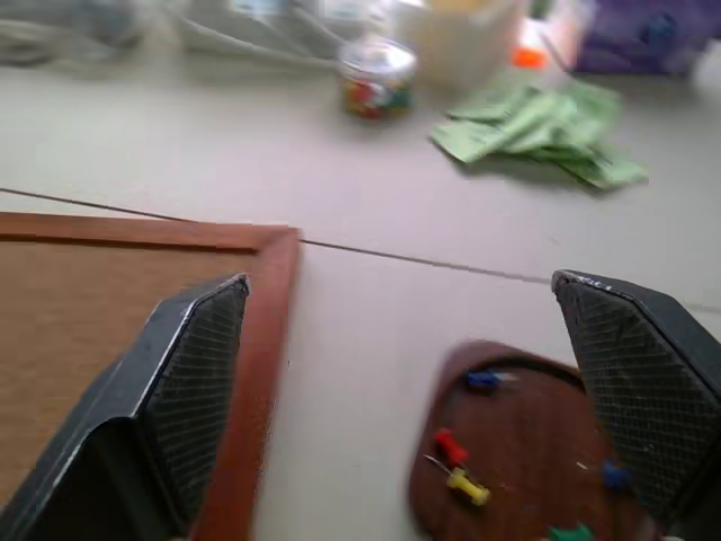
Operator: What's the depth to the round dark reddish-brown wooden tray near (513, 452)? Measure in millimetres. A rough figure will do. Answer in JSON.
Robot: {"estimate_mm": 171}
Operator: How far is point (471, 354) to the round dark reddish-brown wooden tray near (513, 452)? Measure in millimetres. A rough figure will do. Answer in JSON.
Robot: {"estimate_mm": 44}
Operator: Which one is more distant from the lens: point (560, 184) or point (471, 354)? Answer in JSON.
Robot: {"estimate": "point (560, 184)"}
